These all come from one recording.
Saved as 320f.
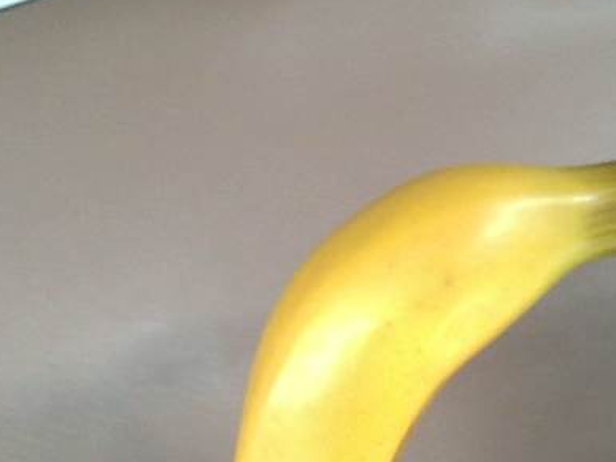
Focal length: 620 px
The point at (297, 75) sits 37.7 cm from the camera.
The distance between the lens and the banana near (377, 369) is 11.0 cm.
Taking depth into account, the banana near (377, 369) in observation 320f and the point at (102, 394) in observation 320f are 30.4 cm apart.
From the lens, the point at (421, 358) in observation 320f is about 11.1 cm away.
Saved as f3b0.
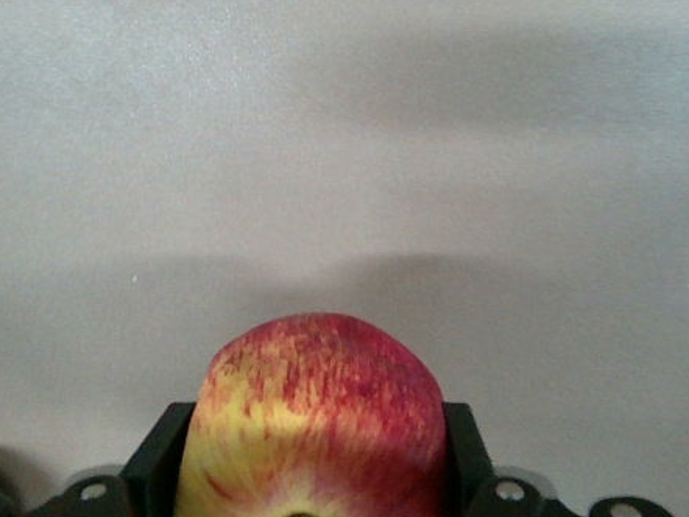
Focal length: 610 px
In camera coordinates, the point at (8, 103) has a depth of 21.2 cm.
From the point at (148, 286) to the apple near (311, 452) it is 12.8 cm.
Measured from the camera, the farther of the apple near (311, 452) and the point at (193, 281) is the point at (193, 281).
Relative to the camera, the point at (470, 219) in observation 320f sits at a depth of 11.2 cm.
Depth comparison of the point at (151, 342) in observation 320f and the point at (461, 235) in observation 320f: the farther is the point at (151, 342) in observation 320f.
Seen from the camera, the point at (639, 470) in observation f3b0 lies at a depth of 24.8 cm.
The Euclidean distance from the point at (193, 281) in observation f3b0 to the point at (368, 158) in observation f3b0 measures 8.0 cm.
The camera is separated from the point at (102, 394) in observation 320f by 37.1 cm.
